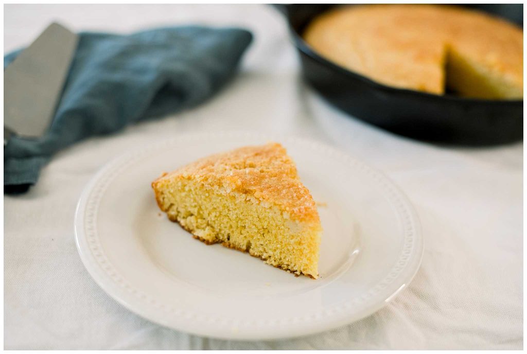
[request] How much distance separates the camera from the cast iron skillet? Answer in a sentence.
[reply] The camera's distance to the cast iron skillet comes out to 0.592m.
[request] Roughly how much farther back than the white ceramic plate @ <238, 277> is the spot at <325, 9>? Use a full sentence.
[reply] Compared with the white ceramic plate @ <238, 277>, the spot at <325, 9> is farther from the lens by 0.299m.
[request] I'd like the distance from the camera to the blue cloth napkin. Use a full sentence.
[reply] The blue cloth napkin has a depth from the camera of 0.621m.
